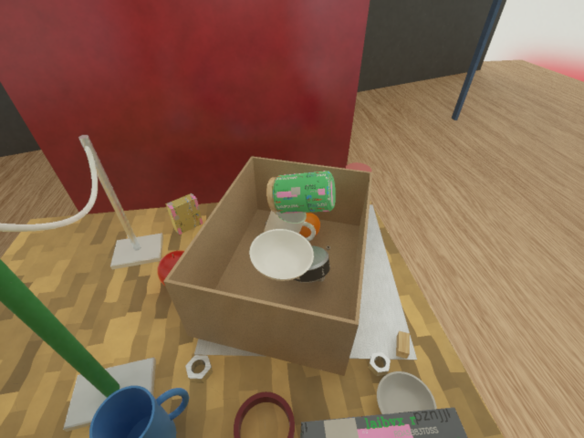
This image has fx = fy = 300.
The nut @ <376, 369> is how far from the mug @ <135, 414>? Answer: 38.8 centimetres.
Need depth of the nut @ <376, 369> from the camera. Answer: 51.8 centimetres.
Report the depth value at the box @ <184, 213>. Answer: 76.8 centimetres.
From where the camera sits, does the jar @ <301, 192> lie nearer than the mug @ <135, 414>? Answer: No.
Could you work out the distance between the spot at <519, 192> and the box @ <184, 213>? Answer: 242.0 centimetres.
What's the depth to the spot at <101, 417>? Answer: 39.4 centimetres.
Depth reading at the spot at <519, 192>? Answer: 220.7 centimetres.
